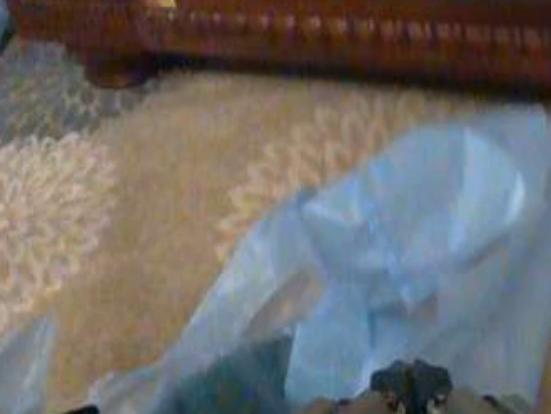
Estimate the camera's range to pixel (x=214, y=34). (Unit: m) roughly 0.862 meters
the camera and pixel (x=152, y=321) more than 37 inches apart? no
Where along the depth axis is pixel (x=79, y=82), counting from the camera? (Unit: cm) roughly 107.9 centimeters
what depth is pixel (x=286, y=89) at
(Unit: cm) roughly 93.6 centimeters
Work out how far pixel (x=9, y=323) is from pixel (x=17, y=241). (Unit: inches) roughly 4.7 inches
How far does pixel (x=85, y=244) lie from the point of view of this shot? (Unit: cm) roughly 81.3 centimeters
